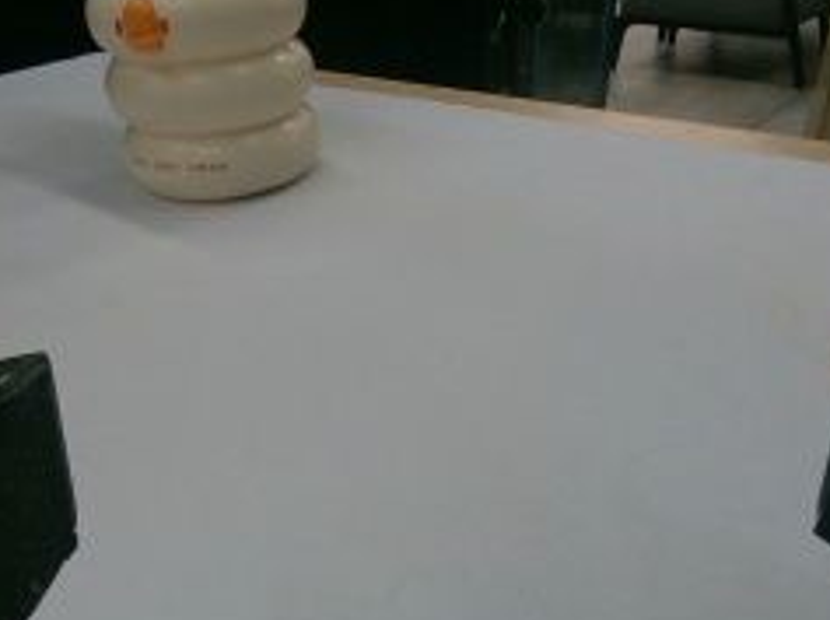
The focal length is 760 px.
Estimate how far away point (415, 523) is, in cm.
19.2
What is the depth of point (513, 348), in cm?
25.7
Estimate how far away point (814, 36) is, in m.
3.23
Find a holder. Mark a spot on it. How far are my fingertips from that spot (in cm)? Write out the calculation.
Where the fingertips would meet: pixel (451, 436), depth: about 11.2 cm
Holder: pixel (208, 92), depth: about 34.6 cm
Ahead = object depth - fingertip depth = 34.6 - 11.2 = 23.4 cm
Right of the fingertips: about -9.2 cm
Down from the fingertips: about -14.3 cm
Total distance = sqrt(ahead^2 + right^2 + down^2) = sqrt(23.4^2 + (-9.2)^2 + (-14.3)^2) = 28.9 cm
